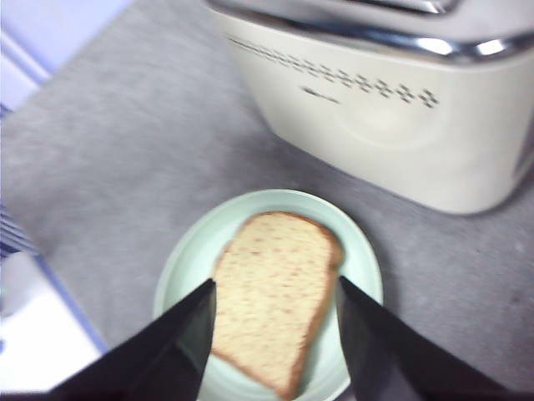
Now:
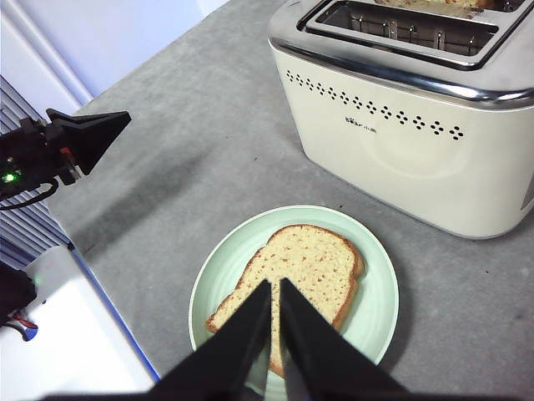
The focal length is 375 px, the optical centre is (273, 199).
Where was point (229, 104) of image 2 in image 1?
[187, 76]
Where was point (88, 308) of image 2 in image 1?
[53, 321]
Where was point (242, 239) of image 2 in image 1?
[208, 233]
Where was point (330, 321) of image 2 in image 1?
[310, 319]
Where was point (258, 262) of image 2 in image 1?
[227, 258]
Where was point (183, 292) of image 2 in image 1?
[150, 296]
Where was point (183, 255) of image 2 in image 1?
[148, 254]
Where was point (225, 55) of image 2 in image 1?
[180, 19]
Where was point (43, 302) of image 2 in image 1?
[10, 314]
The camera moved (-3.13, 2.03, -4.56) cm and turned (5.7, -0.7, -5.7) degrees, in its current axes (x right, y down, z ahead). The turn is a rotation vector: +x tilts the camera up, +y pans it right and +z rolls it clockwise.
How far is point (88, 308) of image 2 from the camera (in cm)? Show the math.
In image 1: (53, 321)
Lens distortion: small
Corrected for the turn = (53, 321) rotated by (-5.7, 0.7, 5.7) degrees = (38, 339)
Shift in x = 38 − 88 = -50 px
Pixels from centre = 38 − 273 = -235 px
Depth = (focal length × move right − pixels from centre × move ahead) ÷ shift = (375 × (-3.13) − (-235) × (-4.56)) ÷ (-50) = (-1173.75 − 1071.6) ÷ (-50) = -2245.35 ÷ (-50) = 44.9 cm
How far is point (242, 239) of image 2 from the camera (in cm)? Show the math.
In image 1: (208, 233)
Lens distortion: small
Corrected for the turn = (208, 233) rotated by (-5.7, 0.7, 5.7) degrees = (207, 264)
Shift in x = 207 − 242 = -35 px
Pixels from centre = 207 − 273 = -66 px
Depth = (focal length × move right − pixels from centre × move ahead) ÷ shift = (375 × (-3.13) − (-66) × (-4.56)) ÷ (-35) = (-1173.75 − 300.96) ÷ (-35) = -1474.71 ÷ (-35) = 42.1 cm
